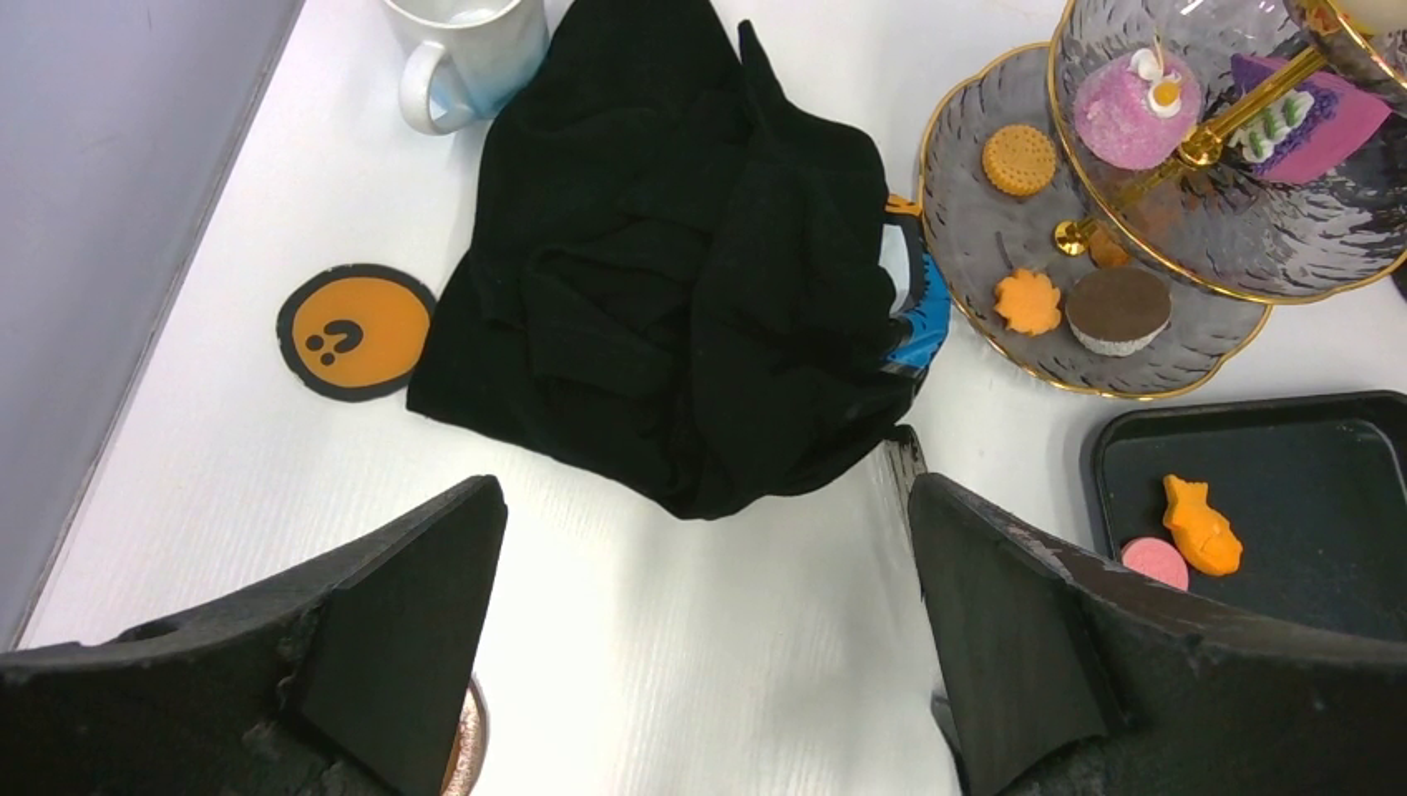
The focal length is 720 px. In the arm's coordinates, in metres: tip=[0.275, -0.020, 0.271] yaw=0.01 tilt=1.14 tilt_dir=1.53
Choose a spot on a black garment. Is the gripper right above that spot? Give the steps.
Black garment: at (657, 344)
Spot straight below the gripper: (665, 551)
Gap right in the image ≈ -0.007 m
Gap up in the image ≈ 0.104 m
Image right, in the arm's axes = (cos(yaw), sin(yaw)) = (cos(0.01), sin(0.01)) = (1.000, 0.010)
Image up, in the arm's axes = (-sin(yaw), cos(yaw)) = (-0.010, 1.000)
Move = gap right × image right + gap up × image up = -0.007 × (1.000, 0.010) + 0.104 × (-0.010, 1.000) = (-0.008, 0.104) m
Target = tip + move = (0.275, -0.020) + (-0.008, 0.104) = (0.267, 0.084) m
Length of the move = √((-0.008)² + 0.104²) = 0.104 m
Lined up (within 0.02 m)? 0.104 ≥ 0.02, so no
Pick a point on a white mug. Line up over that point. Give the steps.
White mug: at (477, 40)
Spot straight below the gripper: (665, 551)
Gap right in the image ≈ -0.104 m
Gap up in the image ≈ 0.260 m
Image right, in the arm's axes = (cos(yaw), sin(yaw)) = (cos(0.01), sin(0.01)) = (1.000, 0.010)
Image up, in the arm's axes = (-sin(yaw), cos(yaw)) = (-0.010, 1.000)
Move = gap right × image right + gap up × image up = -0.104 × (1.000, 0.010) + 0.260 × (-0.010, 1.000) = (-0.107, 0.259) m
Target = tip + move = (0.275, -0.020) + (-0.107, 0.259) = (0.168, 0.239) m
Length of the move = √((-0.107)² + 0.259²) = 0.280 m
Lined up before moving (within 0.02 m)? 0.280 ≥ 0.02, so no
